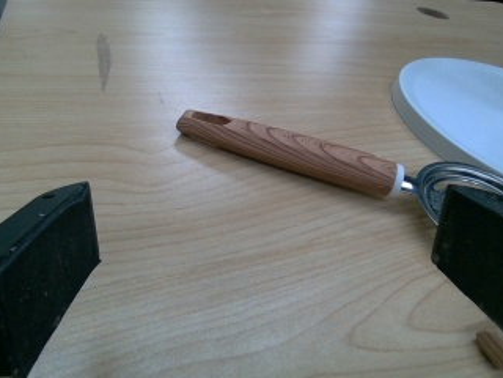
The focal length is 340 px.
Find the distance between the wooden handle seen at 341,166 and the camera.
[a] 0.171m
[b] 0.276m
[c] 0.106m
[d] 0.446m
a
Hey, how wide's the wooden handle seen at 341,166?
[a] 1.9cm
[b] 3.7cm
a
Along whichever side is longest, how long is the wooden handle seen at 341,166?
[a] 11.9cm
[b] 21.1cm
a
